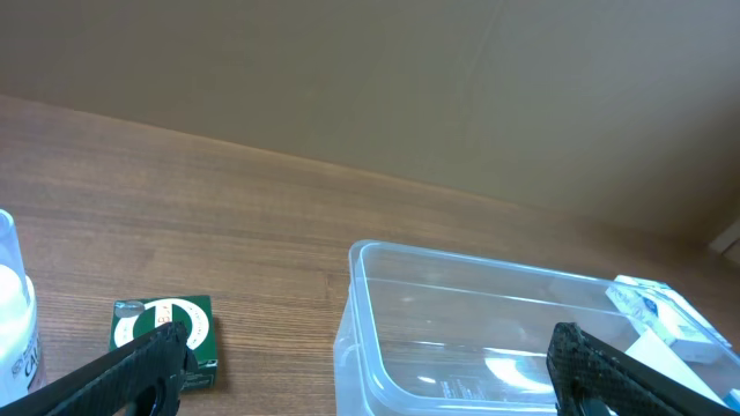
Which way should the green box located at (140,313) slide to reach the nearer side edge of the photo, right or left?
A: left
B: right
A

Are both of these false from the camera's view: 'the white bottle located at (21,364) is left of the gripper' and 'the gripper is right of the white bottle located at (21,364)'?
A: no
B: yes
A

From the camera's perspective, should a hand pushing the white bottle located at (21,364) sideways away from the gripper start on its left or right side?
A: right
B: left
A

